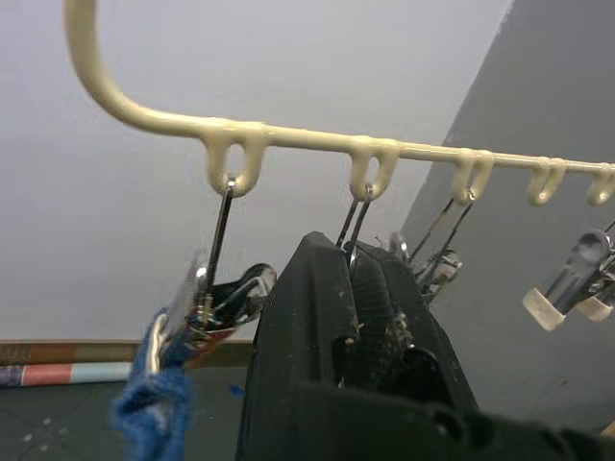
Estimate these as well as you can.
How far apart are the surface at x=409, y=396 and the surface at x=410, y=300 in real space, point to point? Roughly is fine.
I get 2cm.
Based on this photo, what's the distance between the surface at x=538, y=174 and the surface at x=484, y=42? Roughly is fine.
Best guess: 87cm.
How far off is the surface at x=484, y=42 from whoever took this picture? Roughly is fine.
It's 85cm away.
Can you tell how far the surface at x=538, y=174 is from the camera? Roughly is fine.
Close to 15cm.
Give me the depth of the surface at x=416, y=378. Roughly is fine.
It's about 7cm away.
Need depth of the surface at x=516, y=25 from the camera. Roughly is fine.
I'd estimate 79cm.
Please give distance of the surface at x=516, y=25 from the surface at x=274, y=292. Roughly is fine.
That's roughly 95cm.
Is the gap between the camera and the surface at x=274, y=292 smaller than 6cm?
no
